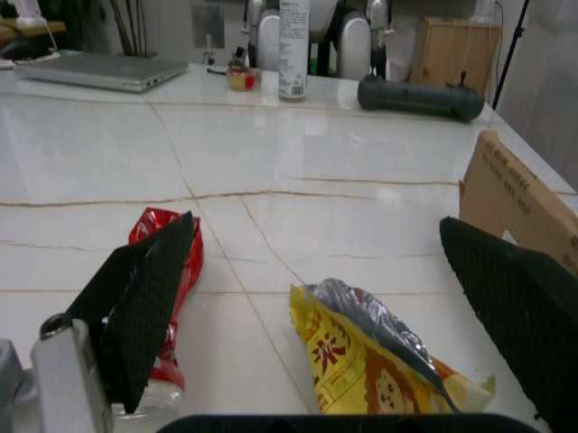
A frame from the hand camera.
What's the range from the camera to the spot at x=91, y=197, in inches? approximately 12.2 in
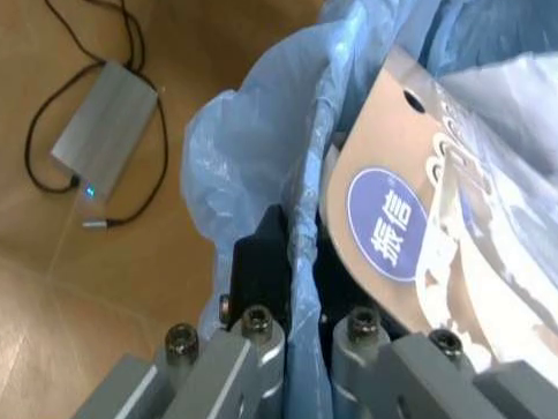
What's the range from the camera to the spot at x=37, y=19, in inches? approximately 36.3 in
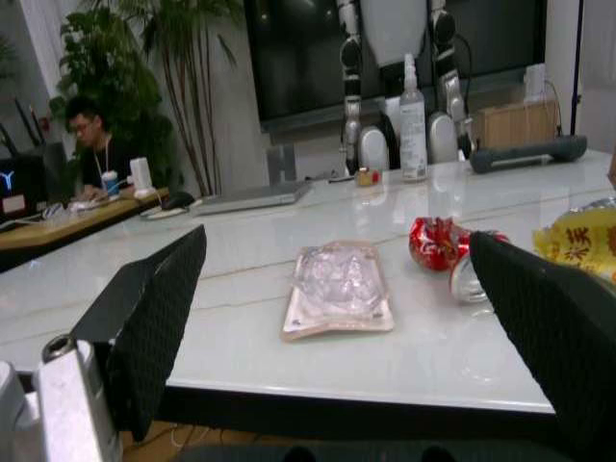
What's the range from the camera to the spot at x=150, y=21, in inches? approximately 100.6 in
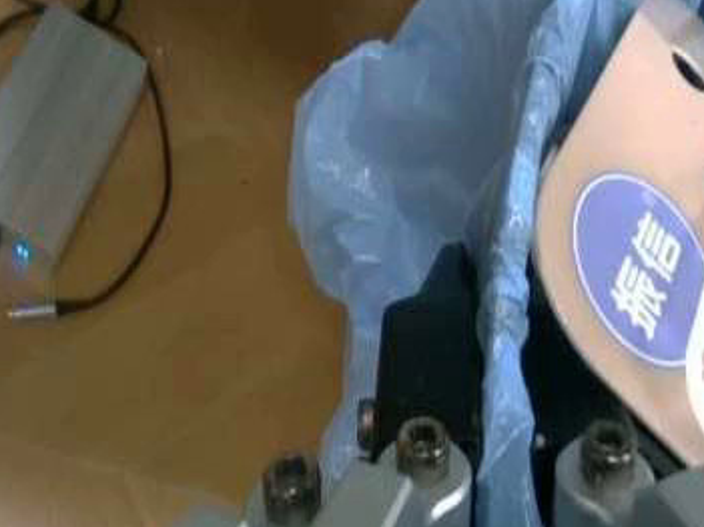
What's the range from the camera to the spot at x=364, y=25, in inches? approximately 45.7 in
